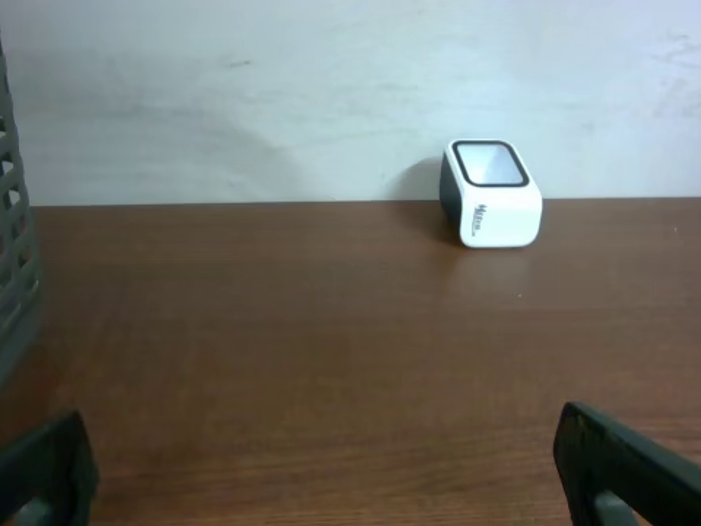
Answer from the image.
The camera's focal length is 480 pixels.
From the camera's viewpoint, the farther of pixel (625, 436) and pixel (535, 373) is pixel (535, 373).
Seen from the camera, pixel (359, 195) lies at a depth of 63.8 cm.
As for pixel (567, 494) and pixel (508, 50), the farther away is pixel (508, 50).
Measured from the camera, pixel (589, 373) is 36.6 cm away.
Along the camera's viewing axis, pixel (256, 271) is 47.2 cm out.
